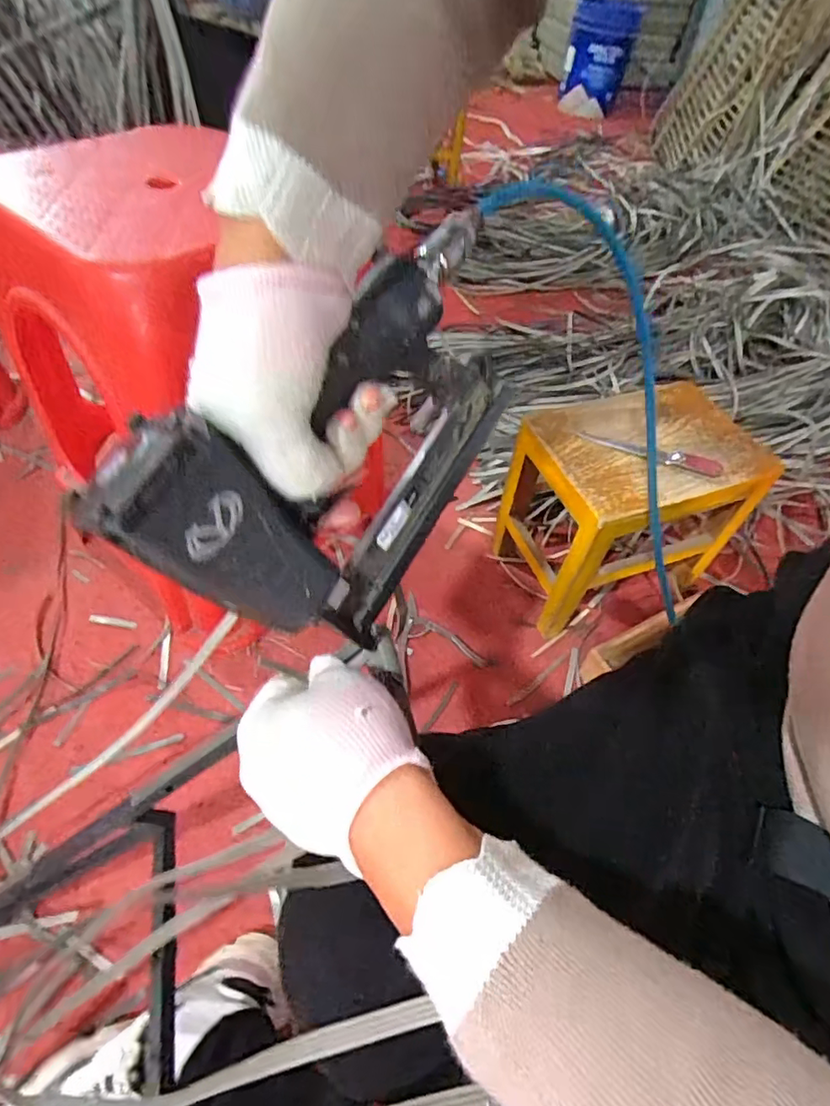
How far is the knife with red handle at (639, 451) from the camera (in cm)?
70.5
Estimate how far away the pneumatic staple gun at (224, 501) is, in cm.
29.9
